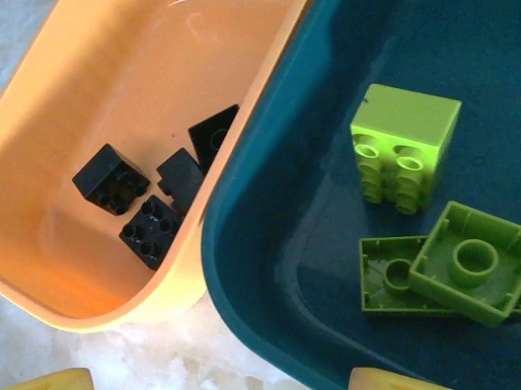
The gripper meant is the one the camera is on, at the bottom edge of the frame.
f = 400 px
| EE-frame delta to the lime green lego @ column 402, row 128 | right by 6.4 cm, up by 4.7 cm, forward by 7.4 cm |
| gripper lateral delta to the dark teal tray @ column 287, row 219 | right by 3.5 cm |
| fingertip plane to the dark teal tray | 12.0 cm |
